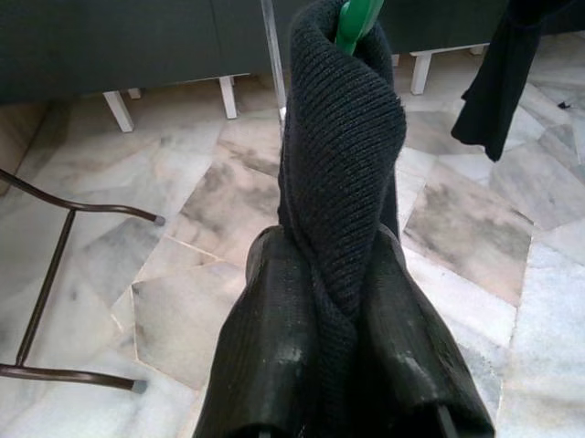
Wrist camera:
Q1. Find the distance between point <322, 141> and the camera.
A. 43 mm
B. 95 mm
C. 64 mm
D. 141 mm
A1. C. 64 mm

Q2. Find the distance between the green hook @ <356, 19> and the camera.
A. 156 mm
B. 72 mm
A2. B. 72 mm

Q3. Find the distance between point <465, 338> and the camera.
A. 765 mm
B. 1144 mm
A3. A. 765 mm

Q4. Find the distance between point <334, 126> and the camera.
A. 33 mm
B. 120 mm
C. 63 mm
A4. C. 63 mm

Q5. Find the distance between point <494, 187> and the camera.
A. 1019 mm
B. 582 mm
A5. A. 1019 mm

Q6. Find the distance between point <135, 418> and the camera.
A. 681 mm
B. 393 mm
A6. A. 681 mm

